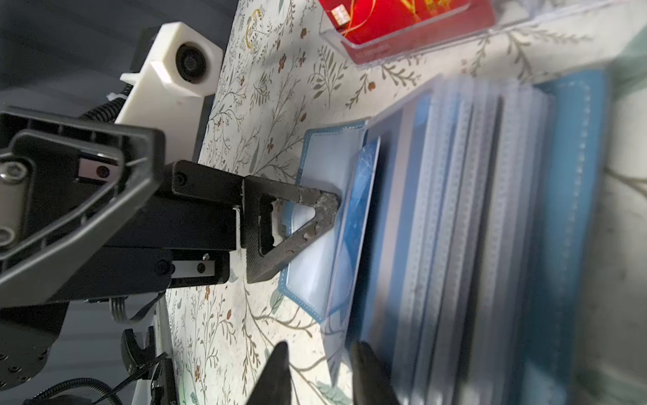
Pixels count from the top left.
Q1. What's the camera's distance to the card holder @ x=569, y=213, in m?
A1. approx. 0.076 m

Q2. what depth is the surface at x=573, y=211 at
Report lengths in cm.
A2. approx. 7.5 cm

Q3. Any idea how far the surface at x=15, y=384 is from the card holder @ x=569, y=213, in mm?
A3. approx. 309 mm

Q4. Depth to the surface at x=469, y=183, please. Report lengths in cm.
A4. approx. 8.0 cm

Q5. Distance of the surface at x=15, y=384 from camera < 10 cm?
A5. nope

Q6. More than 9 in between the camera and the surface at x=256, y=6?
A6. yep

